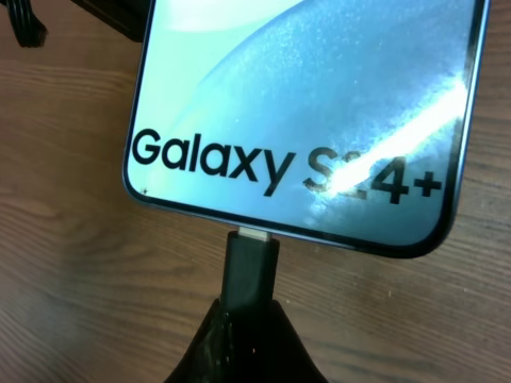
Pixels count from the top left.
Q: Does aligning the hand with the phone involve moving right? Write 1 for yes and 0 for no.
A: 1
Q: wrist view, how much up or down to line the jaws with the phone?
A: 56 mm up.
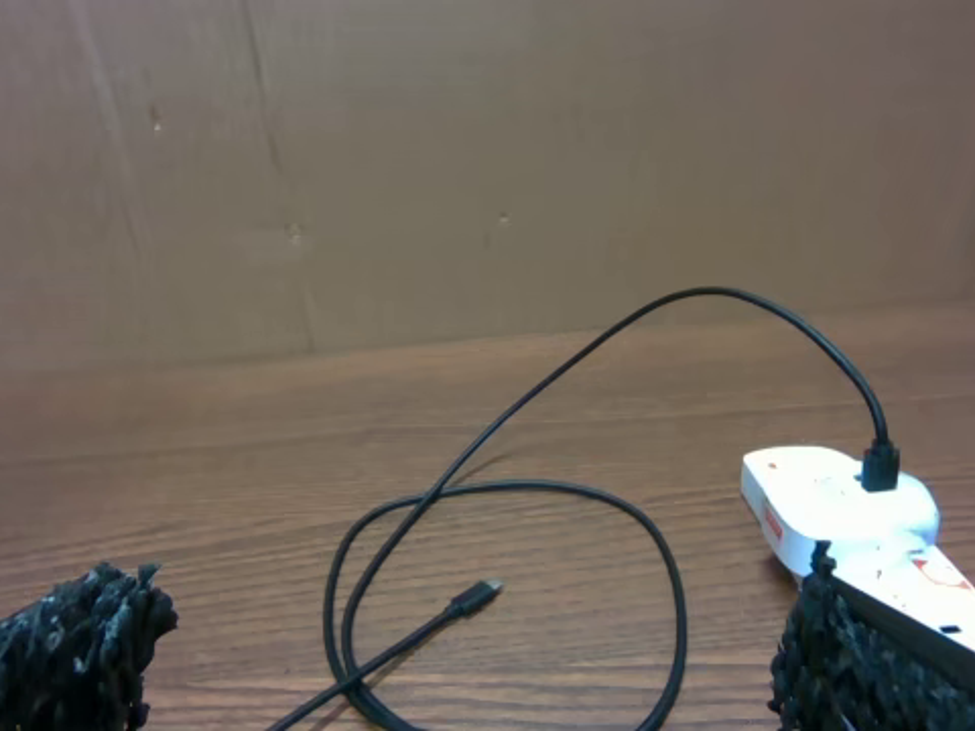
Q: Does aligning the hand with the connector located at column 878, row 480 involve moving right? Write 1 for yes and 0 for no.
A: 1
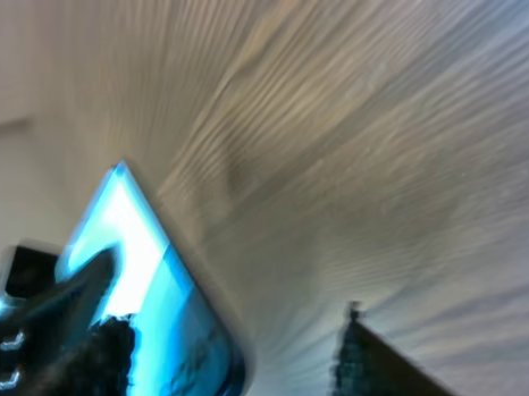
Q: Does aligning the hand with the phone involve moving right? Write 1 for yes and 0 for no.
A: 0
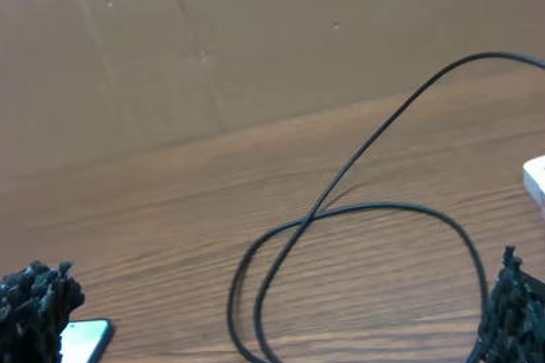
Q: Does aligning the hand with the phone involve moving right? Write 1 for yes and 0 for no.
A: 0
